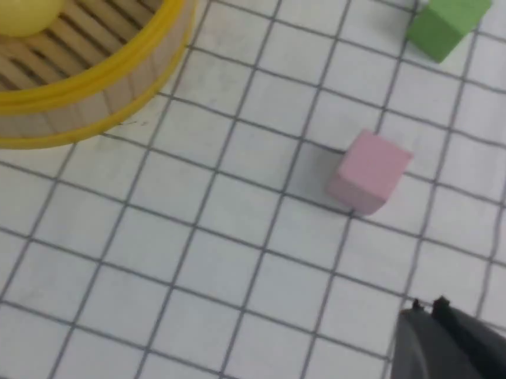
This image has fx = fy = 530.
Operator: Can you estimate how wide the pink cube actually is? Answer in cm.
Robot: Measured across, the pink cube comes to 3.5 centimeters.
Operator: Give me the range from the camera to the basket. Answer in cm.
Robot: The z-distance from the camera to the basket is 29.4 centimeters.
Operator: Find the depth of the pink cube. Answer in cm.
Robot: Along the camera's viewing axis, the pink cube is 32.1 centimeters out.
